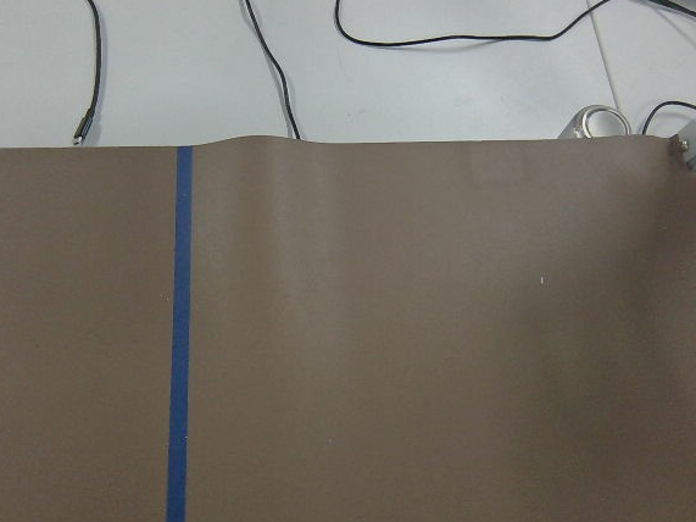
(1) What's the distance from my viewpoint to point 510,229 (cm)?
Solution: about 39.4 cm
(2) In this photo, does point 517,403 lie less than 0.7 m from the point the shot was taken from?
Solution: yes
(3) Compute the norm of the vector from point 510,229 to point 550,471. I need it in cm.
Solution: about 16.1 cm
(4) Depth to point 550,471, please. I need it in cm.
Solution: about 35.3 cm
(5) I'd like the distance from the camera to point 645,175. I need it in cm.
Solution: about 41.8 cm
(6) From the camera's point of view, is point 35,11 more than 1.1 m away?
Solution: no
